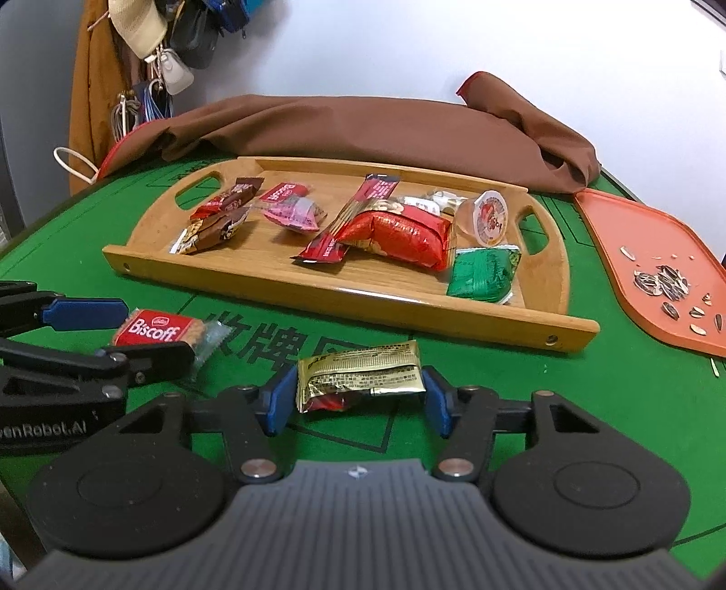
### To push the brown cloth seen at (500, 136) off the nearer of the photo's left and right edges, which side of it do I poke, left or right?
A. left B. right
A

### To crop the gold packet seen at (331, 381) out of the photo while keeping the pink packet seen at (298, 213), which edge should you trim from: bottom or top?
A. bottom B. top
A

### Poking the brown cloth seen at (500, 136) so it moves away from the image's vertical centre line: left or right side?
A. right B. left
B

